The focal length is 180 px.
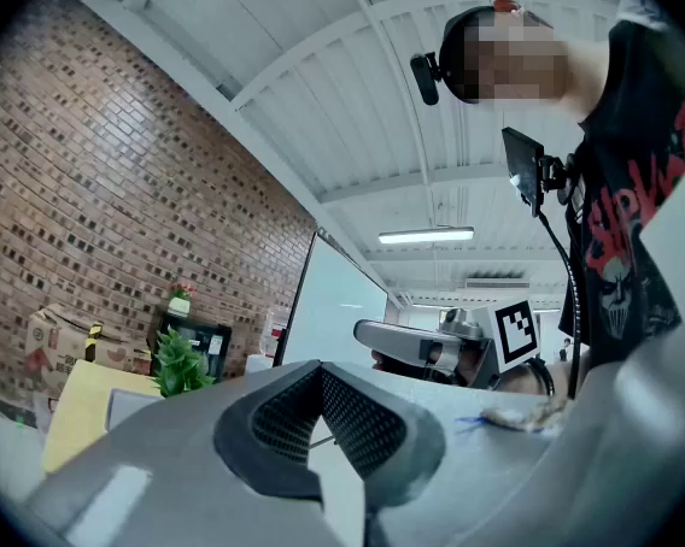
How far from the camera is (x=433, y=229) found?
2403 mm

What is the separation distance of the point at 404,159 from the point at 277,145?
158.4cm

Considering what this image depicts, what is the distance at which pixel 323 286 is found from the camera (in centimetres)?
118.9

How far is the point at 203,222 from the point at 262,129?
1.434 m

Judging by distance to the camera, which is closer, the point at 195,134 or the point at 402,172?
the point at 195,134

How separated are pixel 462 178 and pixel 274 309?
2503 millimetres

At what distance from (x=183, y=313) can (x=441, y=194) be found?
3.190m

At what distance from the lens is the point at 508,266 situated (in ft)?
11.575

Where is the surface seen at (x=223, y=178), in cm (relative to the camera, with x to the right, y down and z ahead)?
(-101.9, -81.4, 128.4)

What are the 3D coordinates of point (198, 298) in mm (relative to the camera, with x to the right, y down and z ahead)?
(-1082, 190, 1147)

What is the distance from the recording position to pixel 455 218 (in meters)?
2.742

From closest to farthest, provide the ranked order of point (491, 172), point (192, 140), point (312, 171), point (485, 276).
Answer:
point (192, 140)
point (491, 172)
point (312, 171)
point (485, 276)

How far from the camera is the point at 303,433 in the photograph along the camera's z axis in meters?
0.082

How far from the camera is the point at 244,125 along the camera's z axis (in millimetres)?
1381

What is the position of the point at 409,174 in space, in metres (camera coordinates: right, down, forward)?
(0.875, -1.293, 2.112)

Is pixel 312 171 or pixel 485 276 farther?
pixel 485 276

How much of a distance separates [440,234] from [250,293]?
250.2cm

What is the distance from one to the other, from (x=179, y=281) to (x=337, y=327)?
1.191m

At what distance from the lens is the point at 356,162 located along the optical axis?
2.100m

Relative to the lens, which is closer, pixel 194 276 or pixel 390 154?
pixel 194 276

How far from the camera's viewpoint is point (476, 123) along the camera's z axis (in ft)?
4.191

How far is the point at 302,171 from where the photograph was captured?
2331 millimetres

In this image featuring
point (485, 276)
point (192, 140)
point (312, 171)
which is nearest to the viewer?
point (192, 140)
